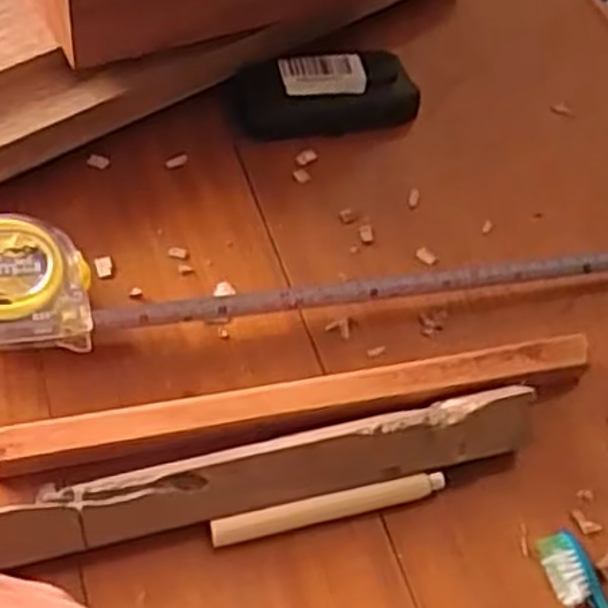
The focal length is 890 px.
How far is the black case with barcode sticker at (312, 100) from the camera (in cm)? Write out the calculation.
Opposite edges: (229, 105), (419, 88)
Real size: about 11.2 cm
Size in the image = sqrt((419 - 229)^2 + (105 - 88)^2) = 191 px
Depth = focal length * real size / size in the image = 890 * 11.2 / 191 = 52.2 cm
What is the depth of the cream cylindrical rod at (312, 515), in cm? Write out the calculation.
Opposite edges: (210, 536), (445, 479)
Real size: about 10.5 cm
Size in the image = sqrt((445 - 210)^2 + (536 - 479)^2) = 242 px
Depth = focal length * real size / size in the image = 890 * 10.5 / 242 = 38.6 cm
